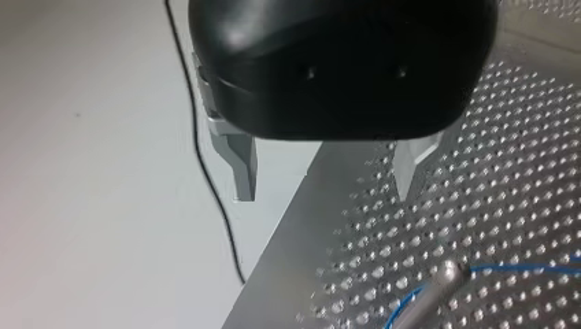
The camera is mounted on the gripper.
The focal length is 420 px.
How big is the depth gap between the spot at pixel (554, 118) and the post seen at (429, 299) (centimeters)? Approximately 24.9cm.
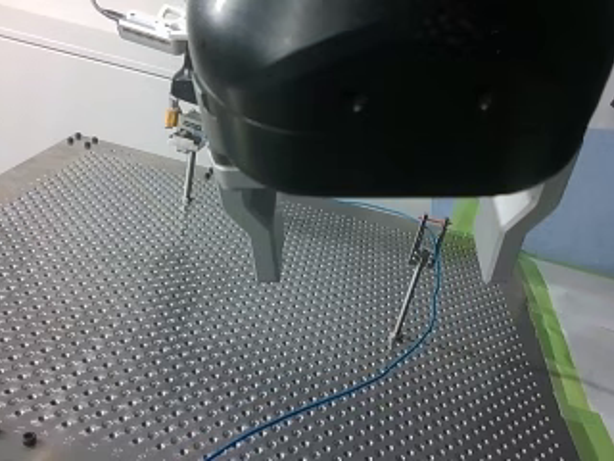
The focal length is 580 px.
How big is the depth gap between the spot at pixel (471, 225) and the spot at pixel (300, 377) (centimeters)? Approximately 47.8cm.
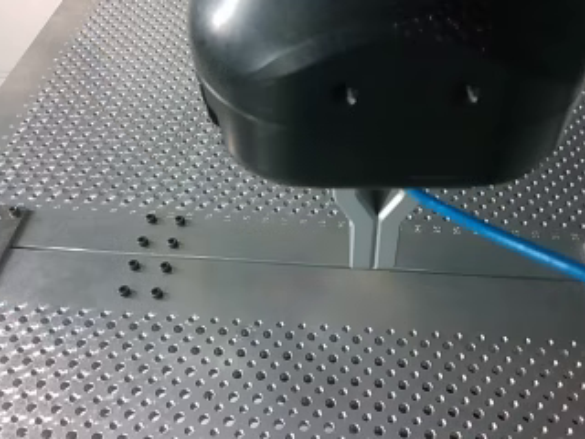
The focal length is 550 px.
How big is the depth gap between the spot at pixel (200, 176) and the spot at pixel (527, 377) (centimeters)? Approximately 17.5cm.
